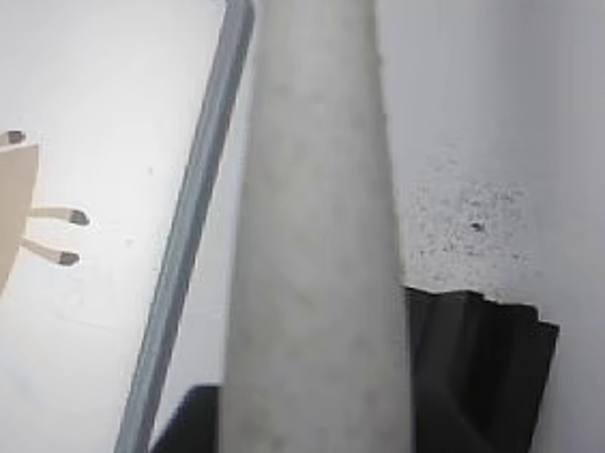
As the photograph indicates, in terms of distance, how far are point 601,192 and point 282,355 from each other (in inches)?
12.78

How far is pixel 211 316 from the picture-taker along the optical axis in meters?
0.402

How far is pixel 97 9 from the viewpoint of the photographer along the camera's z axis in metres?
0.403

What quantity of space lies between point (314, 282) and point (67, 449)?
12.64 inches

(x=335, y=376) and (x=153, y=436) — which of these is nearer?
(x=335, y=376)

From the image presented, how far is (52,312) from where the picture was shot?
39.7 centimetres

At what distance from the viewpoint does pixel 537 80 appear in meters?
0.399

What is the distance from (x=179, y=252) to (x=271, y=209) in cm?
30.0

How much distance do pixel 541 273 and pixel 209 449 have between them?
1.025 ft

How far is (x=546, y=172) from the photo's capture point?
397 mm

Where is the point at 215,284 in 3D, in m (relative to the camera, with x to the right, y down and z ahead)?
(-0.033, 0.022, 0.403)

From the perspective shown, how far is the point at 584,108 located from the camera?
0.398m

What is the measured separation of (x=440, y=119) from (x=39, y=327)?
0.170 m

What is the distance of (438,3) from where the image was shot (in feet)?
1.320

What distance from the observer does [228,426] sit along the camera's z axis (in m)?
0.095

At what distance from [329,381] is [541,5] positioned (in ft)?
1.100

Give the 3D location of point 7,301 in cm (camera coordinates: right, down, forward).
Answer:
(-11.0, 2.8, 39.8)

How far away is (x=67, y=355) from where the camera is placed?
0.396 meters

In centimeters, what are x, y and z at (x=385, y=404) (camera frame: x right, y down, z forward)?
(0.7, 1.6, 9.4)
